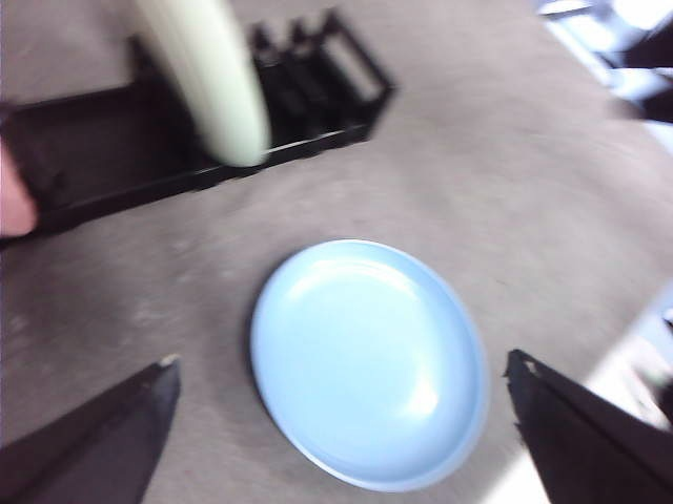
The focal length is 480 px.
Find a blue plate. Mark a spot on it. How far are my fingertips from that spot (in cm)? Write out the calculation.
Where the fingertips would meet: at (348, 367), depth ≈ 12.3 cm
Blue plate: at (368, 362), depth ≈ 39.8 cm
Ahead = object depth - fingertip depth = 39.8 - 12.3 = 27.5 cm
Right of the fingertips ≈ 1.9 cm
Down from the fingertips ≈ 6.3 cm
Distance = √(ahead² + right² + down²) = √(27.5² + 1.9² + 6.3²) = 28.3 cm
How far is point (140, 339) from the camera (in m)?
0.348
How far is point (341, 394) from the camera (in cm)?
37.7
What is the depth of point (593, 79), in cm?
83.1
